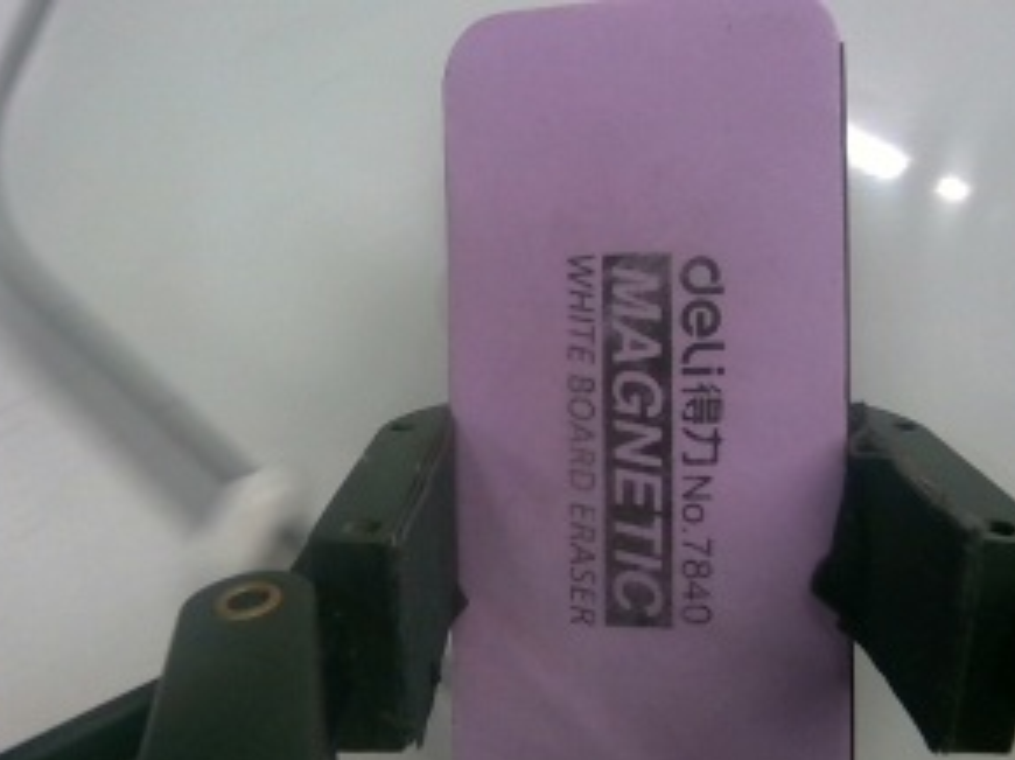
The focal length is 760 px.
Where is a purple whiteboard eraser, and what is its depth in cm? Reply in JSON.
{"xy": [645, 131], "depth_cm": 8.2}
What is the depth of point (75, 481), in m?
0.170
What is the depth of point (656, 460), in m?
0.084
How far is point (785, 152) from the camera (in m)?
0.080
